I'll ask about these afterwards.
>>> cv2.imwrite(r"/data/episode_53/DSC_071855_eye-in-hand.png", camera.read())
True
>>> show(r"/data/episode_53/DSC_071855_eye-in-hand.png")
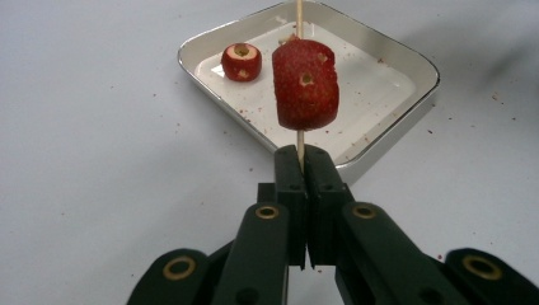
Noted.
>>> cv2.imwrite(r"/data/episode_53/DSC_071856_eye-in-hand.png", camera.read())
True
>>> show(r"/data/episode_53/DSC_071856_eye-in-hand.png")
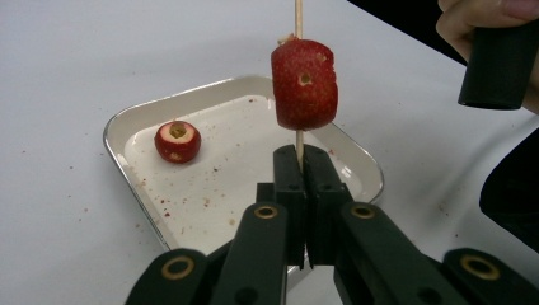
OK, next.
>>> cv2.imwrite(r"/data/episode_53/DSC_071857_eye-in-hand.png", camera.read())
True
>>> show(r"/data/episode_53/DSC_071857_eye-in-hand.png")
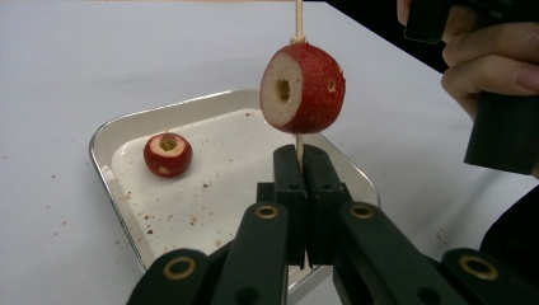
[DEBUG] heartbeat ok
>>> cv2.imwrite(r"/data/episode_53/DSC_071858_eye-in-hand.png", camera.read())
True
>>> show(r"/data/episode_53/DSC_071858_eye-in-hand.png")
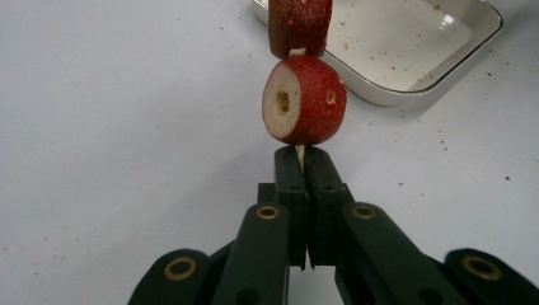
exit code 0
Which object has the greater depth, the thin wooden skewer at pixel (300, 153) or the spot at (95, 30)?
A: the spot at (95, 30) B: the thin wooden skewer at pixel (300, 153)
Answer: A: the spot at (95, 30)
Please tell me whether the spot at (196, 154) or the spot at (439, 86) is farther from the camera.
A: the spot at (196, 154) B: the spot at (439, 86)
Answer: B: the spot at (439, 86)
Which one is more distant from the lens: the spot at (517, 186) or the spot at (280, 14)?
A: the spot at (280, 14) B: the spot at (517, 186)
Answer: B: the spot at (517, 186)
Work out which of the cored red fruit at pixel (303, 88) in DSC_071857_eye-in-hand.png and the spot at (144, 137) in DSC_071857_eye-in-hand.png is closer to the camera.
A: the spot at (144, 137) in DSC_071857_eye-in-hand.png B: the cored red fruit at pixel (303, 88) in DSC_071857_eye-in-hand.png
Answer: B: the cored red fruit at pixel (303, 88) in DSC_071857_eye-in-hand.png
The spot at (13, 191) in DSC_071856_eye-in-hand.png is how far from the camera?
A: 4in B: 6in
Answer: B: 6in
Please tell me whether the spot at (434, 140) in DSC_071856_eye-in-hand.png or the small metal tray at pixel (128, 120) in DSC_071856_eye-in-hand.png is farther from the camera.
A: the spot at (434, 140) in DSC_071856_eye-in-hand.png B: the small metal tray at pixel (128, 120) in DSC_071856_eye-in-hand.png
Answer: A: the spot at (434, 140) in DSC_071856_eye-in-hand.png
